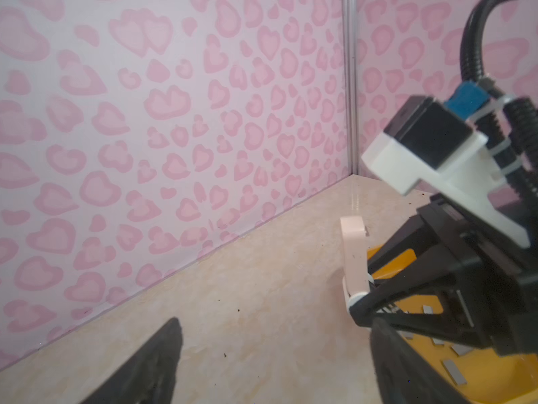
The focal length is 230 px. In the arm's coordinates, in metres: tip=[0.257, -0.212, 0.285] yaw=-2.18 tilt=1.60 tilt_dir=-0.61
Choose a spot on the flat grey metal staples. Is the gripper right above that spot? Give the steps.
Flat grey metal staples: pixel (454, 372)
Where the gripper would land: below the image
Error right in the image ≈ 0.194 m
Error up in the image ≈ 0.111 m
Image right, in the arm's axes = (cos(yaw), sin(yaw)) = (cos(-2.18), sin(-2.18)) = (-0.572, -0.820)
Image up, in the arm's axes = (-sin(yaw), cos(yaw)) = (0.820, -0.572)
Move = error right × image right + error up × image up = 0.194 × (-0.572, -0.820) + 0.111 × (0.820, -0.572) = (-0.020, -0.223) m
Target = tip + move = (0.257, -0.212) + (-0.020, -0.223) = (0.237, -0.435) m
Length of the move = √((-0.020)² + (-0.223)²) = 0.224 m
Lined up (within 0.02 m)? 0.224 ≥ 0.02, so no
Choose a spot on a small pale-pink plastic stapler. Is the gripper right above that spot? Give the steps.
Small pale-pink plastic stapler: pixel (353, 258)
Where the gripper would land: below the image
Error right in the image ≈ 0.055 m
Error up in the image ≈ 0.065 m
Image right, in the arm's axes = (cos(yaw), sin(yaw)) = (cos(-2.18), sin(-2.18)) = (-0.572, -0.820)
Image up, in the arm's axes = (-sin(yaw), cos(yaw)) = (0.820, -0.572)
Move = error right × image right + error up × image up = 0.055 × (-0.572, -0.820) + 0.065 × (0.820, -0.572) = (0.022, -0.082) m
Target = tip + move = (0.257, -0.212) + (0.022, -0.082) = (0.279, -0.294) m
Length of the move = √(0.022² + (-0.082)²) = 0.085 m
Lined up (within 0.02 m)? 0.085 ≥ 0.02, so no
